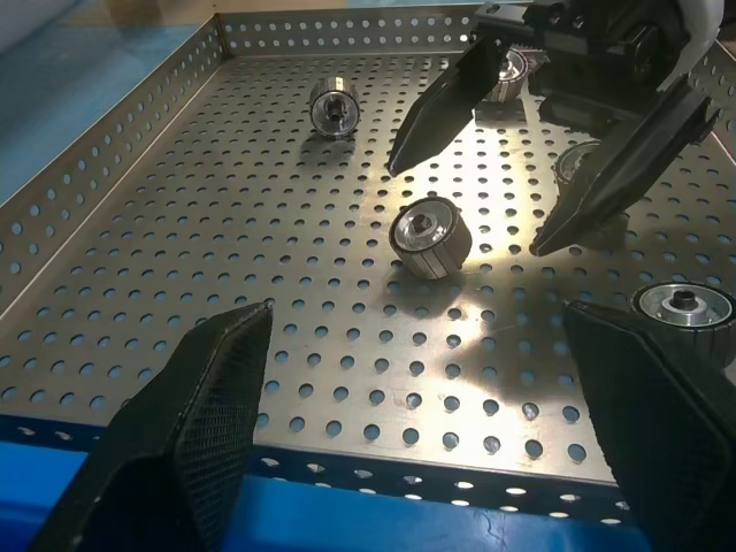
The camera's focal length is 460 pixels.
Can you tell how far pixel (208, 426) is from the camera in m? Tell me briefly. The camera's distance to pixel (208, 426) comes out to 0.067 m.
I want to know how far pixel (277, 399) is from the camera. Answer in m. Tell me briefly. The scene depth at pixel (277, 399) is 0.183 m.
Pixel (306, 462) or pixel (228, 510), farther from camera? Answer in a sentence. Seen from the camera, of pixel (306, 462) and pixel (228, 510) the further one is pixel (306, 462).
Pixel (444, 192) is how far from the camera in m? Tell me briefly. Pixel (444, 192) appears at a camera distance of 0.271 m.
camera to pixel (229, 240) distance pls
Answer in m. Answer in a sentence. From the viewpoint of this photo, pixel (229, 240) is 0.255 m away.
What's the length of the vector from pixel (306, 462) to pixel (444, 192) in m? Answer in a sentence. The segment joining pixel (306, 462) and pixel (444, 192) has a length of 0.181 m.
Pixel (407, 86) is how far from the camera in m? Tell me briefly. From the lens, pixel (407, 86) is about 0.371 m away.
